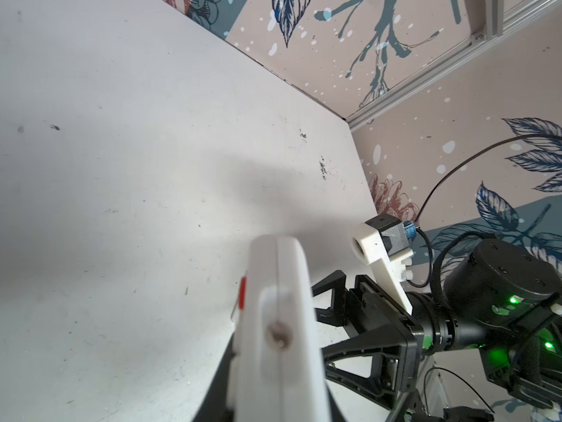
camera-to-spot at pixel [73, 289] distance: 7.2 in
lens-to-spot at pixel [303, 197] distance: 19.4 in
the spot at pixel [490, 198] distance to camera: 25.9 in
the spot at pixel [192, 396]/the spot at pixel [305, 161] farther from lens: the spot at pixel [305, 161]
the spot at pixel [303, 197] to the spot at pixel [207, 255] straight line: 10.2 in
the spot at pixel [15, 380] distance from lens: 5.9 in
